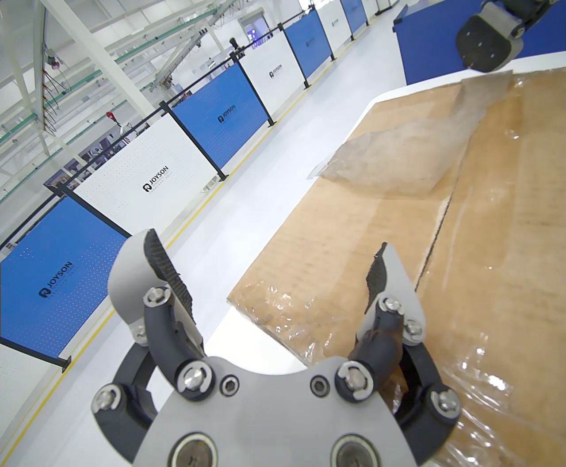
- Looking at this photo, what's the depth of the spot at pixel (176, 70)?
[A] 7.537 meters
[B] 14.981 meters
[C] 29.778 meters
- A
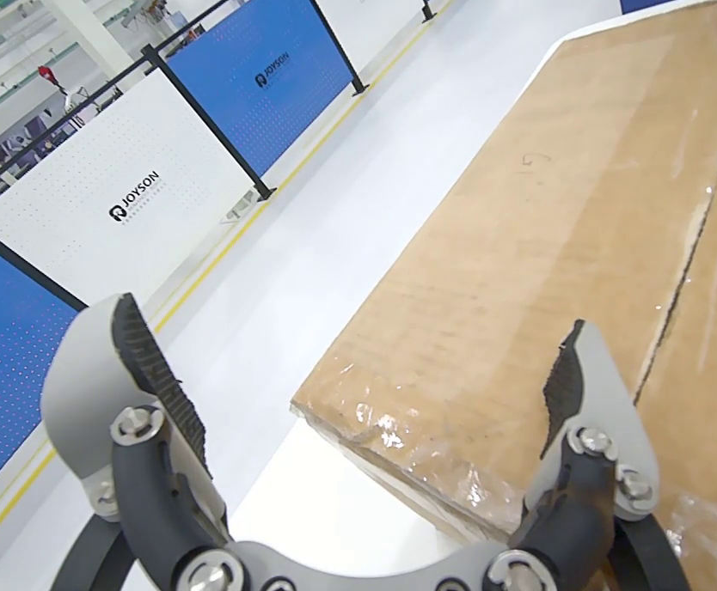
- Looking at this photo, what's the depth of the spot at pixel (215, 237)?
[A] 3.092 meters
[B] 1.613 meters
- A
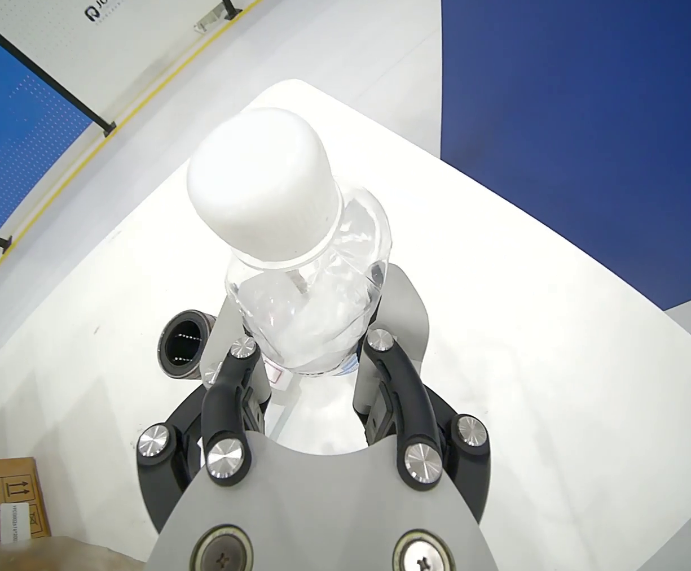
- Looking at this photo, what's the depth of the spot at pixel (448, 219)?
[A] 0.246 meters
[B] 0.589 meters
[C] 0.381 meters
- A
